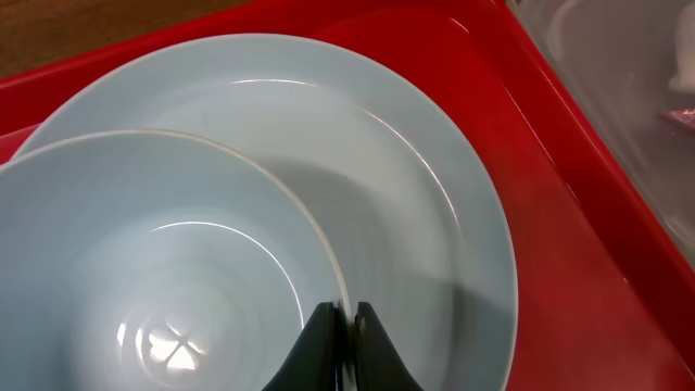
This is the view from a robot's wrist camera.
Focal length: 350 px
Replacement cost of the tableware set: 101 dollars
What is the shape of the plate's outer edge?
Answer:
Round, like a circle
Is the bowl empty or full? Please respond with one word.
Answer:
Empty
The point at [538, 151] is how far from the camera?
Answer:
16.4 cm
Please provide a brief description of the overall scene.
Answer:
A pale bluish bowl and a matching plate are seen from above, with the bowl overlapping part of the plate. The plate lies on a red tray, and the dark tips of a gripper are visible at the bottom edge. A translucent container is partly in view at the upper right, and a brown surface appears at the upper left.
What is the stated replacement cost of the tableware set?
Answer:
The stated replacement cost of the tableware set is 101 dollars.
